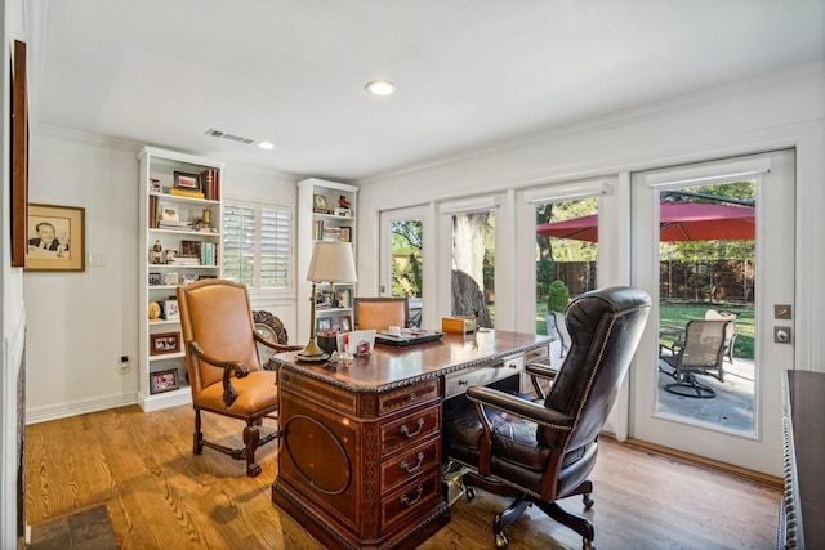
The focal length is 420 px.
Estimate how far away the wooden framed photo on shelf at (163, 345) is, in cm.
386.7
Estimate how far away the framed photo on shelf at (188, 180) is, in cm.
398.0
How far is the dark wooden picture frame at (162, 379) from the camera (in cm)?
380.9
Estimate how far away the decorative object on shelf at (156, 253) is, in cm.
384.8
